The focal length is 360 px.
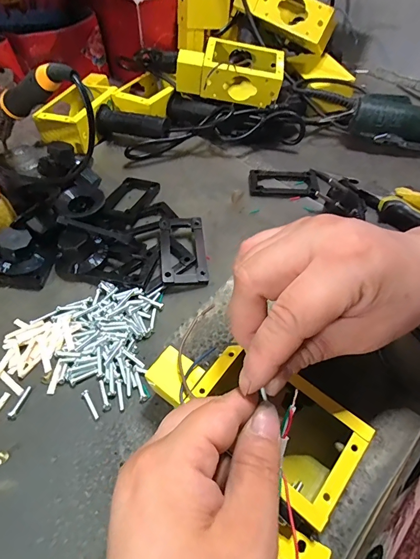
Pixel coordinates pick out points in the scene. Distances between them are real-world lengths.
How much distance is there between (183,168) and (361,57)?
0.38 metres

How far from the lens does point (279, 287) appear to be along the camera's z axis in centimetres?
16.8

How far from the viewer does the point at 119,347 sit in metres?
0.27

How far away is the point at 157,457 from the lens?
0.463 feet

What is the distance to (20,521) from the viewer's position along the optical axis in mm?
218

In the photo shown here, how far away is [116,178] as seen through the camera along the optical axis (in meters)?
0.42

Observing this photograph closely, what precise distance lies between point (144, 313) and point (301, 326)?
175 mm

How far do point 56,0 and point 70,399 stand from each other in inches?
22.59

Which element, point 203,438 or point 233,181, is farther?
point 233,181

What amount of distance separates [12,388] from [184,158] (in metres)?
0.32

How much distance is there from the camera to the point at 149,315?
0.999 ft

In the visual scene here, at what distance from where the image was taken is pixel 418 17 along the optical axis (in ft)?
1.70

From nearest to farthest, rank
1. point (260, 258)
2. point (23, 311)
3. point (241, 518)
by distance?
point (241, 518), point (260, 258), point (23, 311)

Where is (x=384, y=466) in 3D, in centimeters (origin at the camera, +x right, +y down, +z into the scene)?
(11.2, 12.0, 23.3)

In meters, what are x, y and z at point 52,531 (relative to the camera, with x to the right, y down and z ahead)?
(-0.094, 0.151, 0.216)

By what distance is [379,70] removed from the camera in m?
0.58

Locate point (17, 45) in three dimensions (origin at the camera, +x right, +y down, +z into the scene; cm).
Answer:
(-25.0, -30.4, 47.0)

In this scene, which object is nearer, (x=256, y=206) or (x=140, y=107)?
(x=256, y=206)

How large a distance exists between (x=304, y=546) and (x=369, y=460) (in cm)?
7.5

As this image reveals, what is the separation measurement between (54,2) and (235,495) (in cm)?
66.5

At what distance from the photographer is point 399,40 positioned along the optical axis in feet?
1.80

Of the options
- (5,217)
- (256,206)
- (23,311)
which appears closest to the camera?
(23,311)

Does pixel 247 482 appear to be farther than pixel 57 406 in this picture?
No
